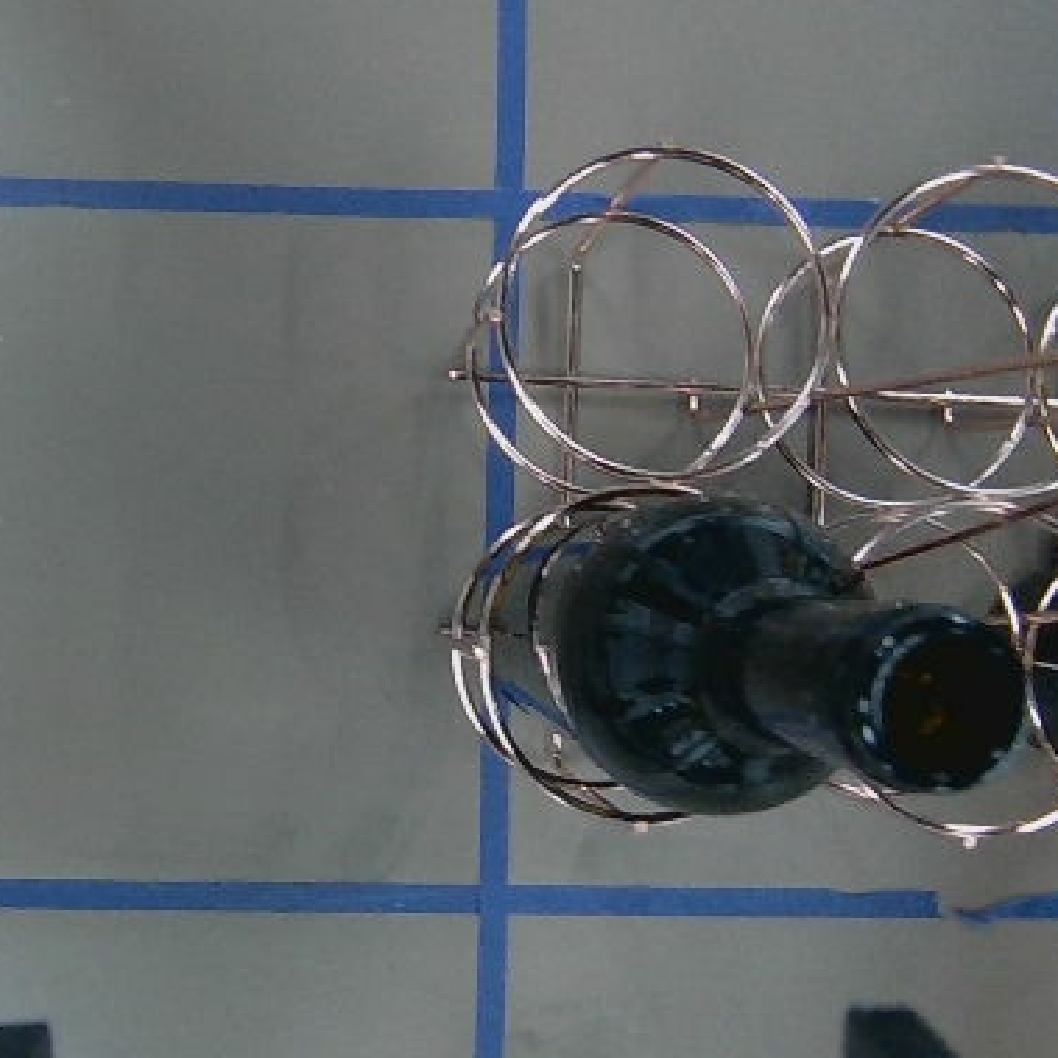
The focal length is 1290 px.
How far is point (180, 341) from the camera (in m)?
0.440
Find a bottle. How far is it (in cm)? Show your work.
Location: (702, 637)
Opposite edges: (739, 497), (772, 805)
Size in pixels = √((772 - 739)² + (805 - 497)²) = 310 px
Actual size ≈ 6.7 cm
Distance from the camera = focal length × actual size / size in pixels = 1290 × 6.7 / 310 = 27.9 cm
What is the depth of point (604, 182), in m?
0.446
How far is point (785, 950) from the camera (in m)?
0.440
